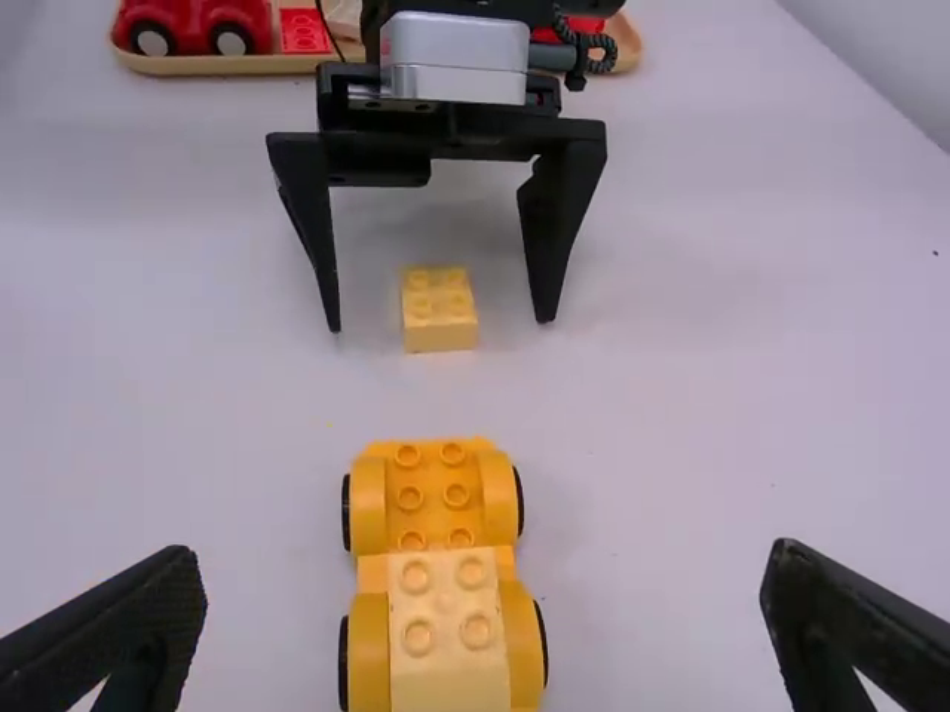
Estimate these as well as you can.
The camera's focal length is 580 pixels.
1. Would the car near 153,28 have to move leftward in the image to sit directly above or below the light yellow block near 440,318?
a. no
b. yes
a
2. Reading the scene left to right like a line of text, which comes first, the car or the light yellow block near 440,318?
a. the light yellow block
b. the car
b
